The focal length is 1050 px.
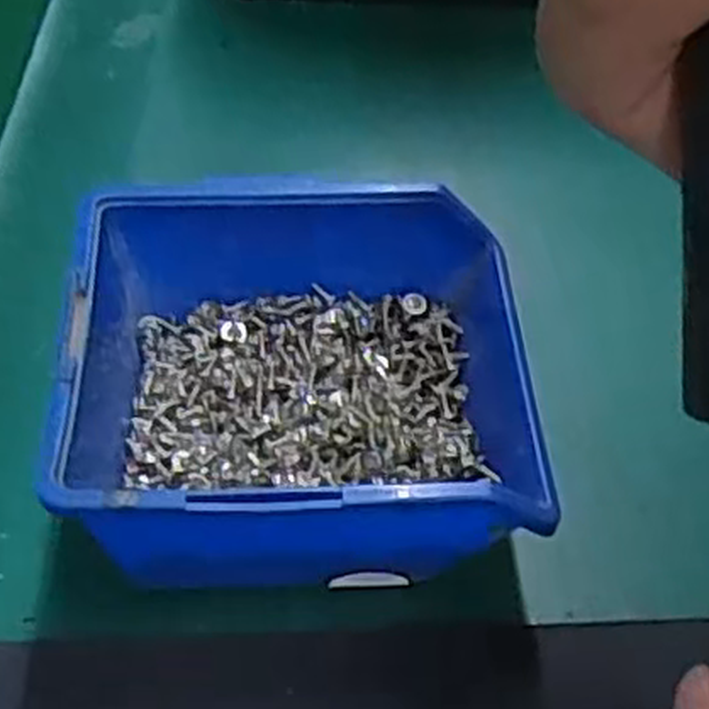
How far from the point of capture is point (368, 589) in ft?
0.93

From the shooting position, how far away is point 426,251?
316 millimetres

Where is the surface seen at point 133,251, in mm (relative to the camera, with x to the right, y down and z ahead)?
(-65, -30, 310)

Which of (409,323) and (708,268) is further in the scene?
(409,323)

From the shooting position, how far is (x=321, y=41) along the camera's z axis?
1.527 ft

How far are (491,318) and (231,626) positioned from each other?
0.11 meters

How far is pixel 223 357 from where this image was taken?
31.0 centimetres

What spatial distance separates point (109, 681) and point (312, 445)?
0.08 meters

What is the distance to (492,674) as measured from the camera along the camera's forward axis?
0.27 m

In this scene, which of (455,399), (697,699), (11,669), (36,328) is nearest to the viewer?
(697,699)

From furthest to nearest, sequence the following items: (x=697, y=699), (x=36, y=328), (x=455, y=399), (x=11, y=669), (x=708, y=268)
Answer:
1. (x=36, y=328)
2. (x=455, y=399)
3. (x=11, y=669)
4. (x=697, y=699)
5. (x=708, y=268)

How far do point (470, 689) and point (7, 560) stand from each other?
131 millimetres

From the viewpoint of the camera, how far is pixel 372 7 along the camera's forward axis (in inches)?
18.69

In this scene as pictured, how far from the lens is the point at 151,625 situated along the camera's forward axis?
0.902 ft

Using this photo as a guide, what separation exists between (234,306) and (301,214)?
36 mm

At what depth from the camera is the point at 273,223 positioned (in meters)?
0.31

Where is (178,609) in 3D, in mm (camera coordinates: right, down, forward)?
(-47, 69, 278)

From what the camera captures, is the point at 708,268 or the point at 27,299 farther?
the point at 27,299

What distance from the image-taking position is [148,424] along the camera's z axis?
0.971 feet

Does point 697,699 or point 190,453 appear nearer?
point 697,699

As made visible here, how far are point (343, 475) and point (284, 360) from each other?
0.04m

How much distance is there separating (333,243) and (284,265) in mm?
16

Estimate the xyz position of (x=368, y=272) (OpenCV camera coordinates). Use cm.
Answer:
(0.4, -2.5, 32.0)
